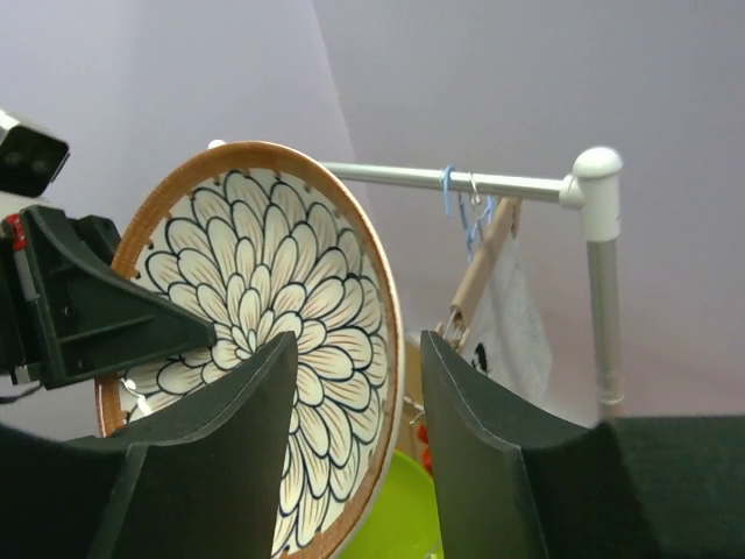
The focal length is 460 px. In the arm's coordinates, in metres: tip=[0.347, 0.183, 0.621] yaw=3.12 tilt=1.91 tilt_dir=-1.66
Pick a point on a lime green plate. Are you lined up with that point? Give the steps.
Lime green plate: pixel (402, 526)
Spot straight below the gripper: (380, 422)
Offset right in the image ≈ -0.028 m, after correcting for the viewing angle (in raw pixels, the point is right of the landing spot)
Offset up in the image ≈ 0.098 m, after correcting for the viewing angle (in raw pixels, the point is below the landing spot)
Image right, in the arm's axes = (cos(yaw), sin(yaw)) = (cos(3.12), sin(3.12)) = (-1.000, 0.022)
Image up, in the arm's axes = (-sin(yaw), cos(yaw)) = (-0.022, -1.000)
Move = offset right * image right + offset up * image up = -0.028 * (-1.000, 0.022) + 0.098 * (-0.022, -1.000) = (0.026, -0.099) m
Target = tip + move = (0.347, 0.183) + (0.026, -0.099) = (0.373, 0.084) m
Length of the move = sqrt(0.026^2 + (-0.099)^2) = 0.102 m
Lined up (within 0.02 m)? 0.102 >= 0.02, so no
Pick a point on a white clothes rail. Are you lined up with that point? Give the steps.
White clothes rail: pixel (588, 191)
Spot straight below the gripper: (380, 422)
Offset right in the image ≈ 0.147 m
Offset up in the image ≈ 0.184 m
Image right, in the arm's axes = (cos(yaw), sin(yaw)) = (cos(3.12), sin(3.12)) = (-1.000, 0.022)
Image up, in the arm's axes = (-sin(yaw), cos(yaw)) = (-0.022, -1.000)
Move = offset right * image right + offset up * image up = 0.147 * (-1.000, 0.022) + 0.184 * (-0.022, -1.000) = (-0.151, -0.181) m
Target = tip + move = (0.347, 0.183) + (-0.151, -0.181) = (0.196, 0.002) m
Length of the move = sqrt((-0.151)^2 + (-0.181)^2) = 0.236 m
Lined up (within 0.02 m)? 0.236 >= 0.02, so no
